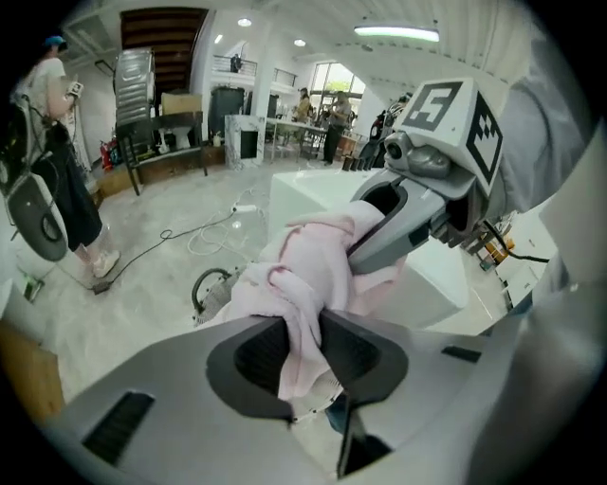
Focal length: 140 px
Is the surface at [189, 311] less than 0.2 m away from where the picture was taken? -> Nope.
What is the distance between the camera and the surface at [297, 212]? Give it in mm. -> 471 mm.
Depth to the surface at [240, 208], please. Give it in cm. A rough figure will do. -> 118 cm.
